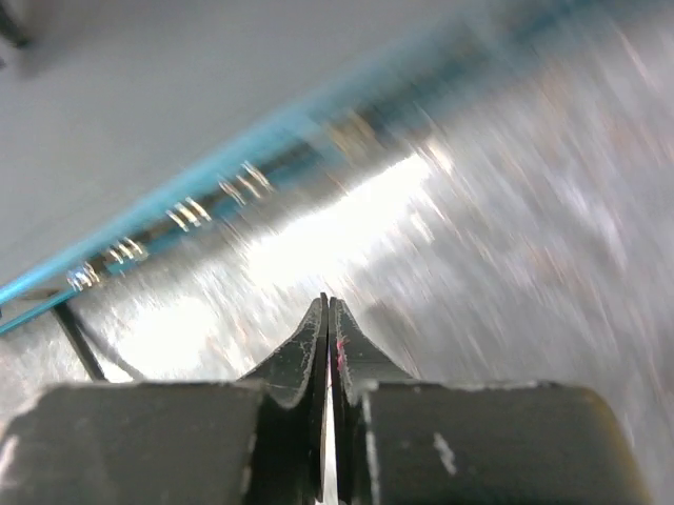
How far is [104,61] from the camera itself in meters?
0.169

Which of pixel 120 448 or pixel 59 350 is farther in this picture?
pixel 59 350

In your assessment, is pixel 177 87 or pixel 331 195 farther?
pixel 331 195

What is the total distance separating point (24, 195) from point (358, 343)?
0.589ft

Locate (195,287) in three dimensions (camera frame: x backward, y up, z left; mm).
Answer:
(-207, -17, 70)

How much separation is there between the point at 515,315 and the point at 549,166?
53 mm

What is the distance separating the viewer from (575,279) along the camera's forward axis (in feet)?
0.456

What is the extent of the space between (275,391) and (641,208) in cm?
13.0

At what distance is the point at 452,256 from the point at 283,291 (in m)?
0.075

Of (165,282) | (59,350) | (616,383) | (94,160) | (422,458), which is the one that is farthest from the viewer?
(59,350)

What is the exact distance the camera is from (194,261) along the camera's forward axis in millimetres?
207

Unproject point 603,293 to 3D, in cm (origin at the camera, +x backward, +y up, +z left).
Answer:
(-13.6, -1.3, -8.9)

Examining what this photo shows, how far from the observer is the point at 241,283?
19.5 centimetres

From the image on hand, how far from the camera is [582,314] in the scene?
0.138m

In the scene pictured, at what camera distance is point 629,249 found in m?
0.133

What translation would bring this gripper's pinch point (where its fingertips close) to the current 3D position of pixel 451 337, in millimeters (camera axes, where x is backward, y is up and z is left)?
(-7, -11, -46)

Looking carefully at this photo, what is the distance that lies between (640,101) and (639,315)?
69 mm

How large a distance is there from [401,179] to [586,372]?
95mm

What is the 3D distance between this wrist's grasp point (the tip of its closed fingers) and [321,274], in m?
0.032

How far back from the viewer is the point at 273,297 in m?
0.188

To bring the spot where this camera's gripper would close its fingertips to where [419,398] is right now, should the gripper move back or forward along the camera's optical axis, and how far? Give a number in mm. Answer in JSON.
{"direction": "back", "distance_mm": 115}

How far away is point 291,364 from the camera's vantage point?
89mm

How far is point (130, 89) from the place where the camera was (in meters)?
0.163

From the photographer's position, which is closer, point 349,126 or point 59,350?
point 349,126

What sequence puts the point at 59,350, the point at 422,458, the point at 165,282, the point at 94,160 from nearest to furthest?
the point at 422,458
the point at 94,160
the point at 165,282
the point at 59,350

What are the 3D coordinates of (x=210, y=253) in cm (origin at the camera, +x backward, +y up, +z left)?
(-20.3, 0.0, 6.2)

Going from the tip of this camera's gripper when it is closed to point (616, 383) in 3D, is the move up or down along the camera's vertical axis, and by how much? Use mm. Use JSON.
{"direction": "down", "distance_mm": 22}
